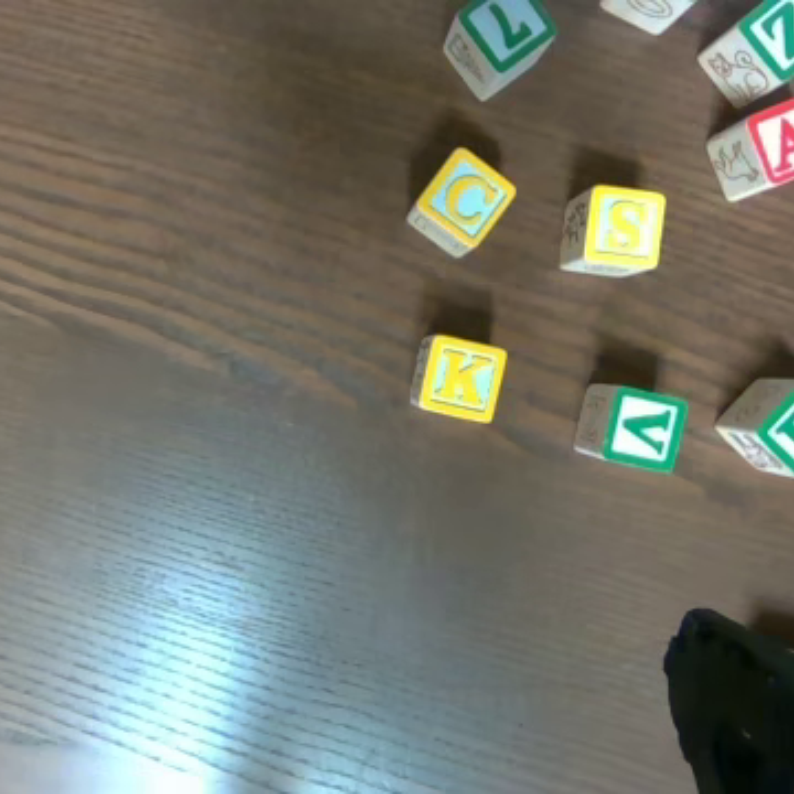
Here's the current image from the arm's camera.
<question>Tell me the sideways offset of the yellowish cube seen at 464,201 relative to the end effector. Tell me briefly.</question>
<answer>Should be 6.1 cm to the right.</answer>
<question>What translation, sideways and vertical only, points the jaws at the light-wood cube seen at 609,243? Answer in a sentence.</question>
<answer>Slide 11.9 cm to the right and 0.3 cm up.</answer>
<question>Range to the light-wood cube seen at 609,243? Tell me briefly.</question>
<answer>Close to 28.3 cm.</answer>
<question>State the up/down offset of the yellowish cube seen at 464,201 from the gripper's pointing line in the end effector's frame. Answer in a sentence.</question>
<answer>I'd say 1.7 cm up.</answer>
